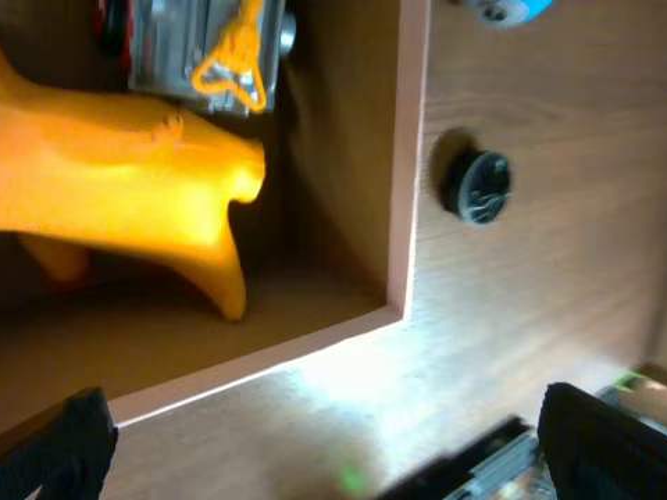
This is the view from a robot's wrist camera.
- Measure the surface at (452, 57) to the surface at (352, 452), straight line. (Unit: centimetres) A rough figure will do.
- 30 cm
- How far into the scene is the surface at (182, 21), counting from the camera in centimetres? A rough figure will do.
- 14 cm
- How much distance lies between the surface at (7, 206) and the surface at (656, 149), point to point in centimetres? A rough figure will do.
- 59 cm
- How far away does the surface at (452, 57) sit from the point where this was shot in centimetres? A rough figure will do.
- 29 cm
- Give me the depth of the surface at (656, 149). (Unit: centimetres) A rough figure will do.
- 50 cm
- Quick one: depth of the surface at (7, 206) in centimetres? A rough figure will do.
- 13 cm
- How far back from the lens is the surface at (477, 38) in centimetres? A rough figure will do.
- 30 cm
